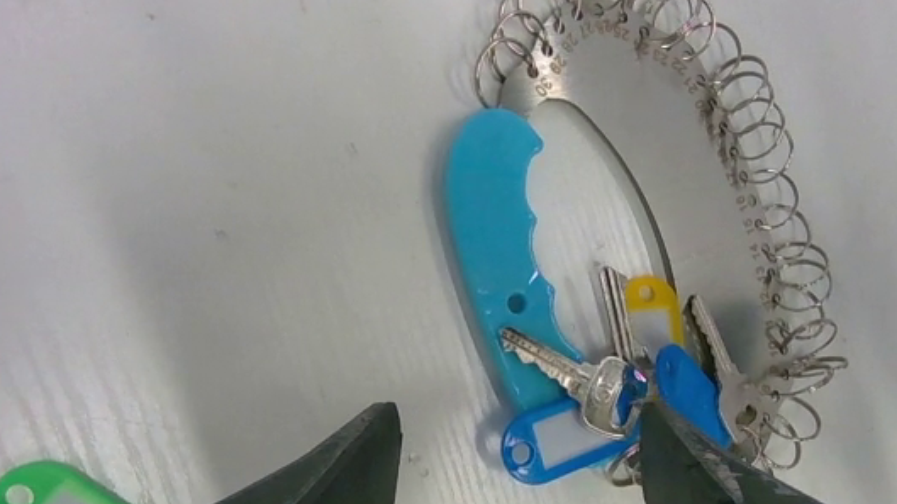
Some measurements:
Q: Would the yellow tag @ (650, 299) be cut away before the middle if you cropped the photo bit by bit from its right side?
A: Yes.
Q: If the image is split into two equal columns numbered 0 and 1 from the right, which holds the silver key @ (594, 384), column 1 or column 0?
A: Column 0.
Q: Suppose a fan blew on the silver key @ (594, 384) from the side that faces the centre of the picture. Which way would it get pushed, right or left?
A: Right.
